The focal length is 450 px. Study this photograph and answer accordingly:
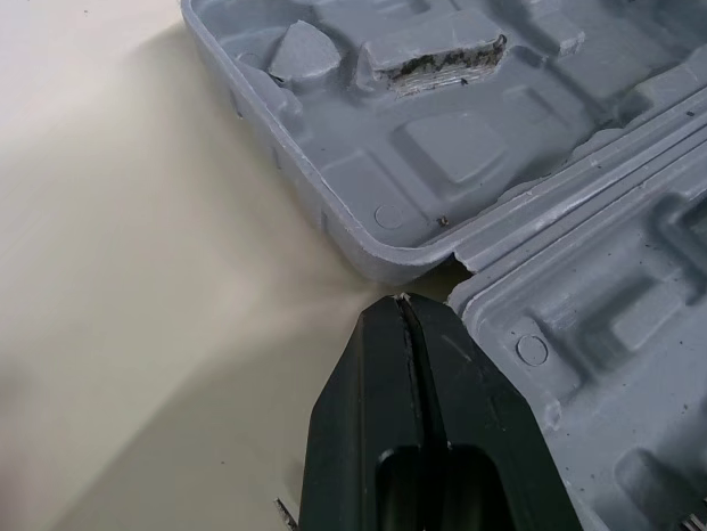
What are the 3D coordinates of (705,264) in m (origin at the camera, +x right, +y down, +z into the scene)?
(0.095, 0.000, 0.119)

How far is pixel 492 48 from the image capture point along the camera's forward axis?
14.5 centimetres

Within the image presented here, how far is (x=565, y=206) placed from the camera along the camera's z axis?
11.0 cm

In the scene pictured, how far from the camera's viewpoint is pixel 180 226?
125mm

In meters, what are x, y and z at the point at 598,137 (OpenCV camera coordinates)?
(0.069, -0.036, 0.124)

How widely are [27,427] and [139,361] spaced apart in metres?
0.026

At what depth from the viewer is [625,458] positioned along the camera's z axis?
9.6cm

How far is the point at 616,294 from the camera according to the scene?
0.110 metres

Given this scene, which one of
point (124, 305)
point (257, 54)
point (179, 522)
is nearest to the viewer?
point (179, 522)

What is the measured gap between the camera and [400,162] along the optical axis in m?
0.128

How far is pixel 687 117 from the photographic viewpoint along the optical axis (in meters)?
0.131

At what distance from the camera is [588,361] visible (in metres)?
0.103

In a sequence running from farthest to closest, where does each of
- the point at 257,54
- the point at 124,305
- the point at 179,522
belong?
the point at 257,54
the point at 124,305
the point at 179,522

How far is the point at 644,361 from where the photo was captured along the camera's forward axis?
0.104 meters

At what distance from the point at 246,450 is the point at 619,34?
19.1 centimetres

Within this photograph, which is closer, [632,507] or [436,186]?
[632,507]

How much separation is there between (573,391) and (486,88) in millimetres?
98

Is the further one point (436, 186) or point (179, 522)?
point (436, 186)

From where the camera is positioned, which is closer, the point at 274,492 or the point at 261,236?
the point at 274,492

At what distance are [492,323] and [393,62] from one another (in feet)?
0.279

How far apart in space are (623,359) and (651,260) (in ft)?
0.101

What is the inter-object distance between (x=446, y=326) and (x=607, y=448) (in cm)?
5.2

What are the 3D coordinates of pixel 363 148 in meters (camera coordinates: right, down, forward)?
(0.003, -0.034, 0.129)
